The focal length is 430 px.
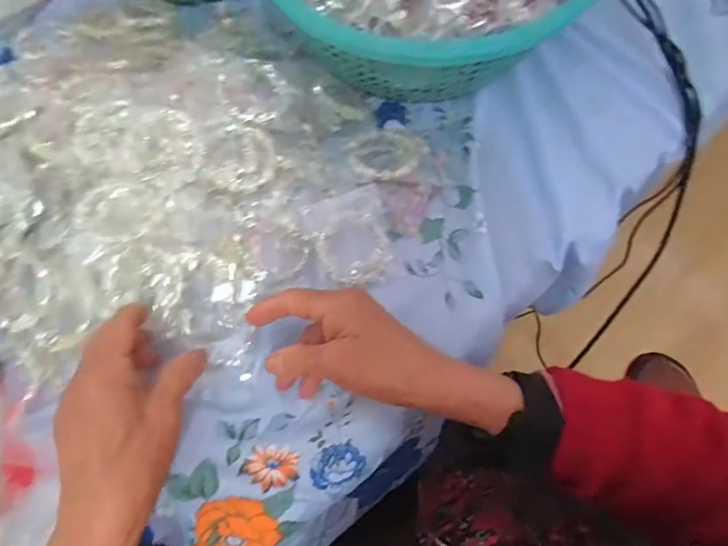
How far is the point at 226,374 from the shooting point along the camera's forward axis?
329mm

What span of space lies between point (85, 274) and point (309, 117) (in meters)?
0.22

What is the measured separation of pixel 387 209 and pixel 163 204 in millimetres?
180

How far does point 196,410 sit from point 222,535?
0.09 m

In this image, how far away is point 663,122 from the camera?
1.329ft

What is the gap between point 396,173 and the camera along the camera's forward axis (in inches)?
14.66

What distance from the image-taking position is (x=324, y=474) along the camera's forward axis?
310 millimetres

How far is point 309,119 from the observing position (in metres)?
0.38

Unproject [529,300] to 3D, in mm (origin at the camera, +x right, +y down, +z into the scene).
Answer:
(137, 23, 366)

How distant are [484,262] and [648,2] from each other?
1.035 feet

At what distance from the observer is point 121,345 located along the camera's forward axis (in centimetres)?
26.2

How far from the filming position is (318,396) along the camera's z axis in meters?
0.33

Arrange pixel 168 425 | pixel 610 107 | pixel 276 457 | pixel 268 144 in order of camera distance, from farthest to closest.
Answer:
pixel 610 107, pixel 268 144, pixel 276 457, pixel 168 425

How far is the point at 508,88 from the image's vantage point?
0.42 m

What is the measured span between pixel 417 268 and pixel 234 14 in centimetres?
33.8

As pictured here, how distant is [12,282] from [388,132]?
340 mm

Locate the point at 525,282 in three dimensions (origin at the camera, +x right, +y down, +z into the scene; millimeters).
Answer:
(133, 8, 364)

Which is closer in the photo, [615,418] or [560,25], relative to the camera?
[615,418]

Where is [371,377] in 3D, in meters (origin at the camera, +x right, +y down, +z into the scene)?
(0.004, 0.061, 0.252)

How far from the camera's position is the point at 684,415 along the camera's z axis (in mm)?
261

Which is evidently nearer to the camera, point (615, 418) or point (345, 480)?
point (615, 418)

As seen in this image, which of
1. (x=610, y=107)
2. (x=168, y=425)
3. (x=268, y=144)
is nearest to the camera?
(x=168, y=425)

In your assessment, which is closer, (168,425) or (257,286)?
(168,425)
